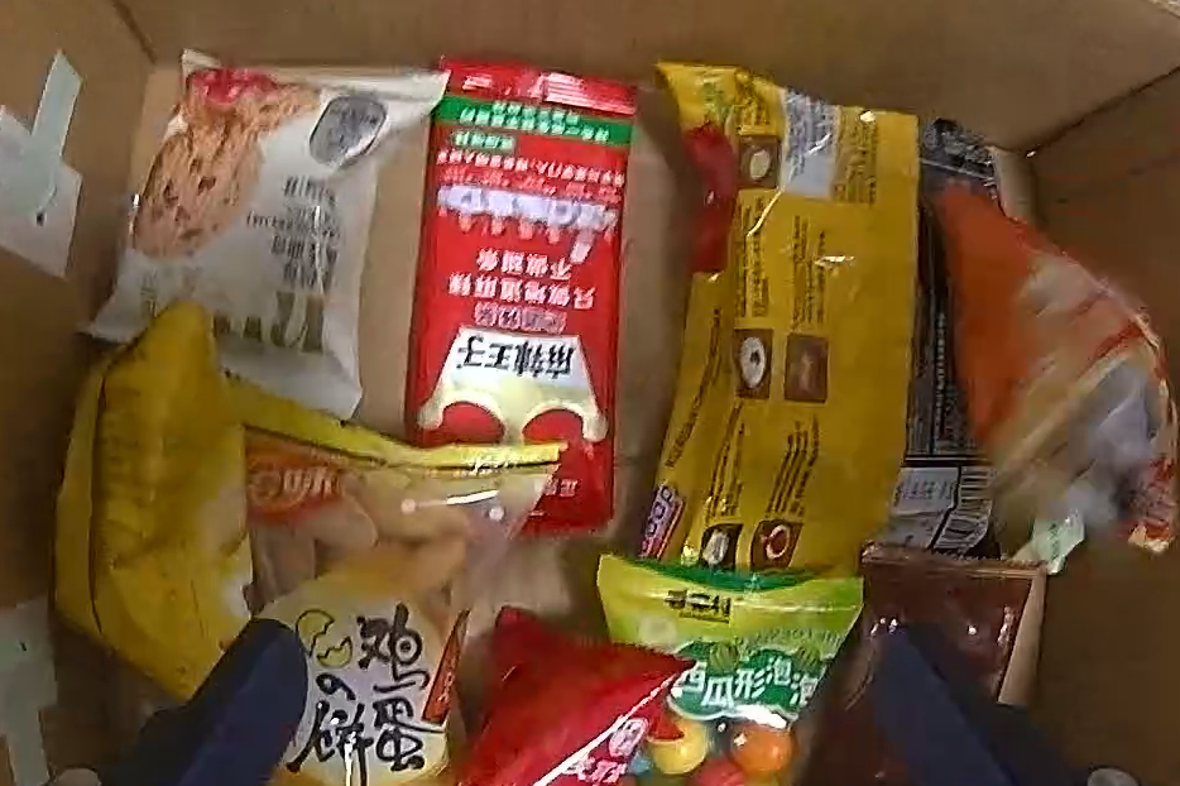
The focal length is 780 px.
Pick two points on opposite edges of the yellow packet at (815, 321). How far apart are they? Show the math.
Physical size ~ 6.3 cm
Endpoints: (687, 316), (911, 326)
Size in pixels = sqrt((911 - 687)**2 + (326 - 316)**2) = 224 px
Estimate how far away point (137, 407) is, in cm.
14.0
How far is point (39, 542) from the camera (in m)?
0.154
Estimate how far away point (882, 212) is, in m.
0.195
